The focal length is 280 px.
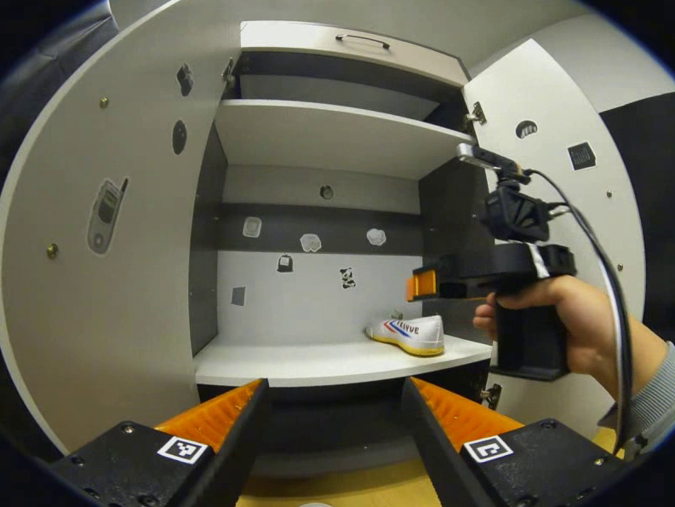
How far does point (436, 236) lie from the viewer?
0.592 meters

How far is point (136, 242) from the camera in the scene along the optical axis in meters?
0.153

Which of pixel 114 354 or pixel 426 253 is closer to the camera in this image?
pixel 114 354

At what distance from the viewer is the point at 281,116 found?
0.376 metres

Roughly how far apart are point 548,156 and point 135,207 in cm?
47.2

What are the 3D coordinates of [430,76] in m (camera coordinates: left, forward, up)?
(-0.187, 0.415, 0.408)

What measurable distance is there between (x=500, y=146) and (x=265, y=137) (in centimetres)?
41.3

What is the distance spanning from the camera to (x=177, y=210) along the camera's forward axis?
232 mm

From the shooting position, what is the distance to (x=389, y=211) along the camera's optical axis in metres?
0.643

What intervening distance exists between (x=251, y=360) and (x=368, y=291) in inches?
13.24

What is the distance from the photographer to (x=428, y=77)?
417mm

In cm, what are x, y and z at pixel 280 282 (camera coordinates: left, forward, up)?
(12.1, 56.3, -6.9)

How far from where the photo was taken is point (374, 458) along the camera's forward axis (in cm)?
34.0

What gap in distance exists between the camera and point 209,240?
447 mm

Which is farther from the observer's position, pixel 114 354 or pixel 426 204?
pixel 426 204

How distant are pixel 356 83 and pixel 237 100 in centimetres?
26.4

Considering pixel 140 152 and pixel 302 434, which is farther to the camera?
pixel 302 434

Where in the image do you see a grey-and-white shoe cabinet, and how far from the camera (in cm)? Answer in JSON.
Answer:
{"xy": [321, 360], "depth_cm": 38.6}
